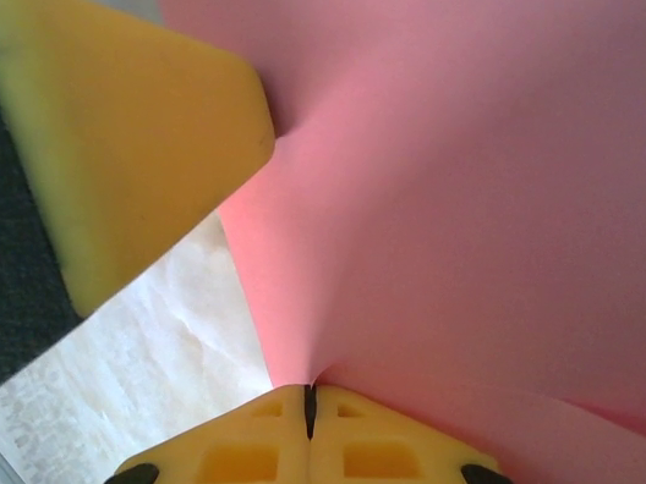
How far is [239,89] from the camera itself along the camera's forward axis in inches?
2.68

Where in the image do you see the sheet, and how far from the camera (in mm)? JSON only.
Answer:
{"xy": [470, 176], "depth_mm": 60}

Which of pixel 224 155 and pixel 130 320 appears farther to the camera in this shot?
pixel 130 320

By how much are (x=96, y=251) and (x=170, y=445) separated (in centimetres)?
3.5

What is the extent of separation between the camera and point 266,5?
0.071 metres

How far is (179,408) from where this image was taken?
0.142 m

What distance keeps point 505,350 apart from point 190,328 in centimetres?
8.0

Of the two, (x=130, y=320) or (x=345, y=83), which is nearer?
(x=345, y=83)

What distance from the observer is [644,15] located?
1.72 inches

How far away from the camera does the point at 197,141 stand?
60 millimetres

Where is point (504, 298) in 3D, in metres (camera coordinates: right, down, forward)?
(0.023, 0.007, 0.063)

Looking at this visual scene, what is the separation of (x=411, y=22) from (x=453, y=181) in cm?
2.0

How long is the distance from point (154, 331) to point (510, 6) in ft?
0.391

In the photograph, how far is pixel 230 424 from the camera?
75 mm

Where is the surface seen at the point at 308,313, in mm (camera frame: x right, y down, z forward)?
(-3, 13, 88)

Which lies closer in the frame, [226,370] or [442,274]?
[442,274]

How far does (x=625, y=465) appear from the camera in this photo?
6.0cm

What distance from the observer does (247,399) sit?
0.374 feet
